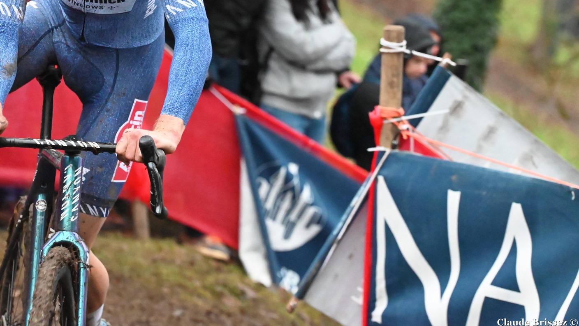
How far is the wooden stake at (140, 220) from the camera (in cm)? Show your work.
Endpoints: (139, 200), (141, 240)
Real size ≈ 31.1 cm
Size in pixels = sqrt((141 - 139)^2 + (240 - 200)^2) = 40 px
Focal length ≈ 1700 px
Distance from the camera = focal length * real size / size in pixels = 1700 * 31.1 / 40 = 1321.8 cm
